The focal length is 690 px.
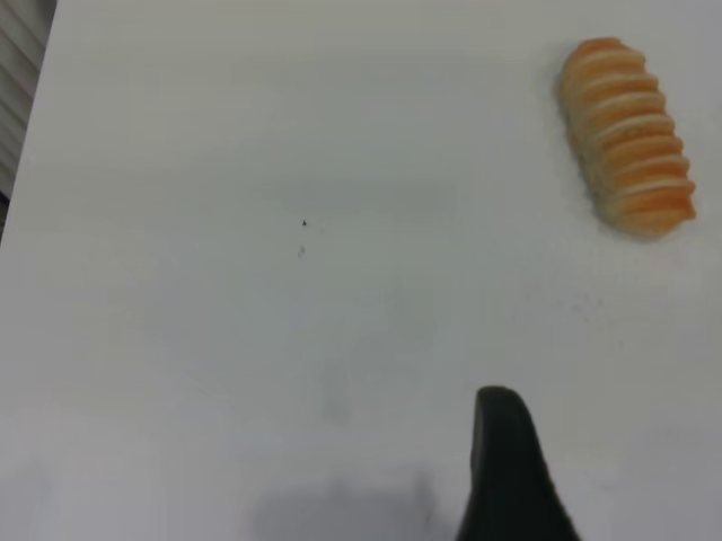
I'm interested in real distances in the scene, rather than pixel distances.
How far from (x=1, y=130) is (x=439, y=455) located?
0.492m

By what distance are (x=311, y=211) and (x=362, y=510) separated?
20.0cm

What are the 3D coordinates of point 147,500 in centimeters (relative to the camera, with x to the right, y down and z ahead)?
(-13.3, 13.4, 41.9)

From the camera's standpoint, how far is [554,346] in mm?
442

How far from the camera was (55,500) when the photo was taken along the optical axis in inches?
16.60

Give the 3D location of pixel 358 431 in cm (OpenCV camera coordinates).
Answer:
(-0.6, 9.5, 42.8)

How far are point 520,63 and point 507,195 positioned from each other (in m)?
0.108

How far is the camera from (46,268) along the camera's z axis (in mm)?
472

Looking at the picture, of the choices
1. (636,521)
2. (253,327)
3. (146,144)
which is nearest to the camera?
(636,521)

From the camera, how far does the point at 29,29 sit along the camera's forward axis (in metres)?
0.639

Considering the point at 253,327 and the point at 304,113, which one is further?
the point at 304,113

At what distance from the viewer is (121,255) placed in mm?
473

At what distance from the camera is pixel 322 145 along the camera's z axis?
0.496 m

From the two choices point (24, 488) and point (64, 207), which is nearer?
point (24, 488)

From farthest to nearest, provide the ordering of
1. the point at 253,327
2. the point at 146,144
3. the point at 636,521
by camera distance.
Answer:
the point at 146,144 > the point at 253,327 > the point at 636,521

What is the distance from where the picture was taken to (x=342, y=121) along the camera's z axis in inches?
19.76

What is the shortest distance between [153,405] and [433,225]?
0.713ft

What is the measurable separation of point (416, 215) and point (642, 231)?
0.480 ft

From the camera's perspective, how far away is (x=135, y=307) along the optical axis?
18.14 inches

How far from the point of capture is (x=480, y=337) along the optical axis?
0.446 m

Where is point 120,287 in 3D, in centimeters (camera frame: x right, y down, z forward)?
(-16.6, 0.6, 46.5)

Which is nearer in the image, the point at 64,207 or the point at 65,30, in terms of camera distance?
the point at 64,207

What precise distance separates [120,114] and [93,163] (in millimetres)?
43
